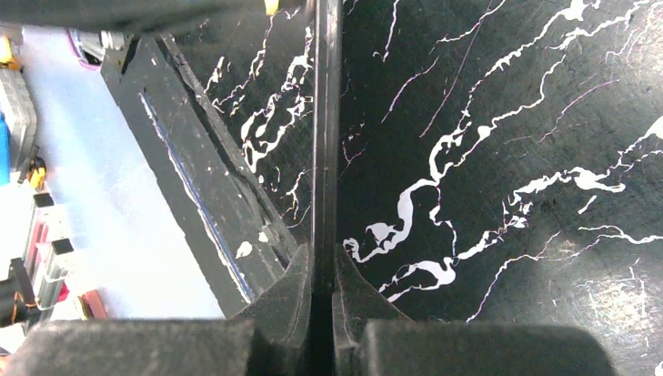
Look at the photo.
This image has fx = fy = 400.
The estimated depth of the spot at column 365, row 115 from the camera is 0.27 metres.
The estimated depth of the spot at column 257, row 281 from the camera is 0.38 metres.
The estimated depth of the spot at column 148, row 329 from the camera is 0.03 metres.
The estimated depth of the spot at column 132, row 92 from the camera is 0.48 metres.
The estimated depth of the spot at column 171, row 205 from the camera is 0.46 metres.
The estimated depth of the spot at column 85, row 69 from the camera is 0.56 metres.
